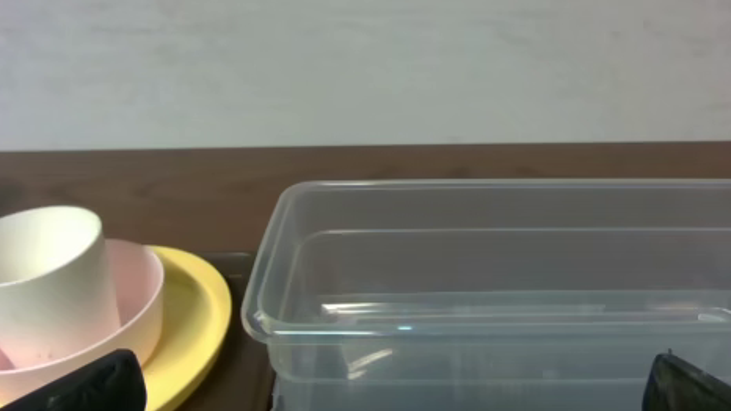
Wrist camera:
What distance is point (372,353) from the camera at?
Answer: Looks like 21.2 centimeters.
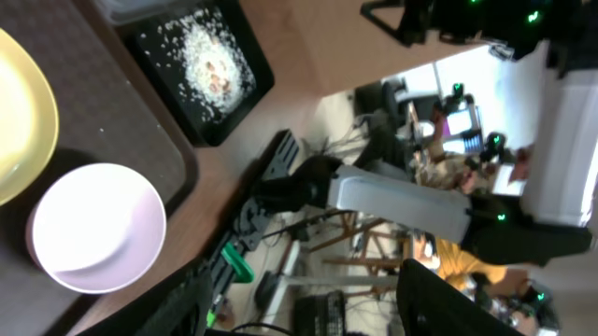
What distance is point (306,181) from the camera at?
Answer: Looks like 48.3 centimeters.
